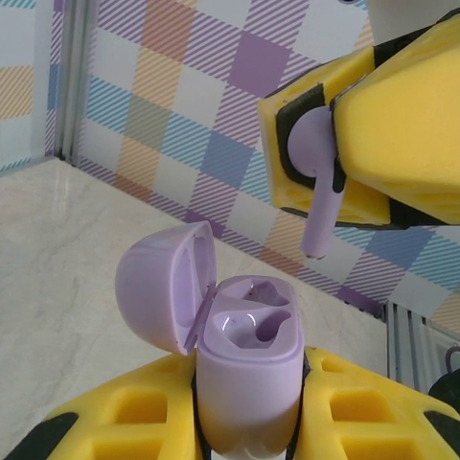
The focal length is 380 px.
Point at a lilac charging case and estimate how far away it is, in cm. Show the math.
Position in the image: (242, 321)
Opposite edges: (159, 232), (294, 429)
Apparent size = √((294 − 159)² + (429 − 232)²) = 239 px
Actual size ≈ 4.7 cm
Distance from the camera = focal length × actual size / apparent size = 380 × 4.7 / 239 = 7.5 cm
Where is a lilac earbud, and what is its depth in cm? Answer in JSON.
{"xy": [312, 150], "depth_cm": 7.7}
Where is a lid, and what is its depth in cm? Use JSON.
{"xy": [166, 275], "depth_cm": 6.8}
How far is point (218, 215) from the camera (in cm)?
77.2
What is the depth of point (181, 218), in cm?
79.1
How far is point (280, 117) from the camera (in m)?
0.083
